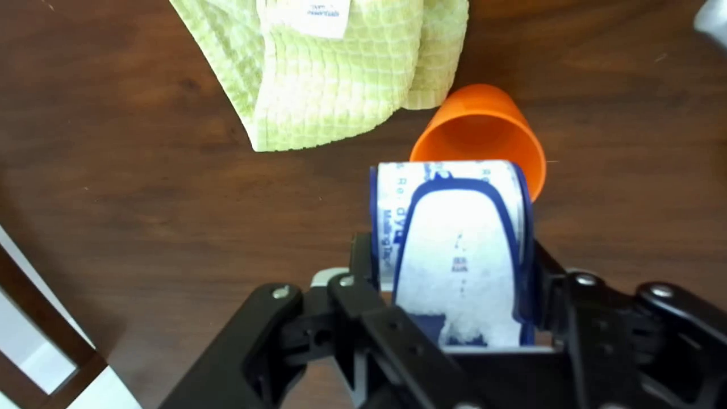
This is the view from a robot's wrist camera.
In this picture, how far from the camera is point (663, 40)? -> 25.1 centimeters or so.
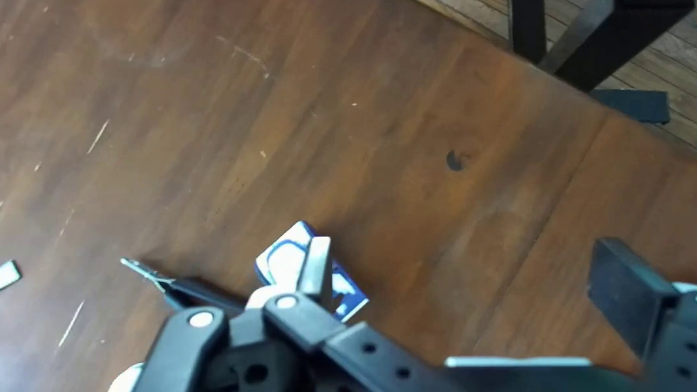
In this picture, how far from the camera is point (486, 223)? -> 42.3 centimeters or so.
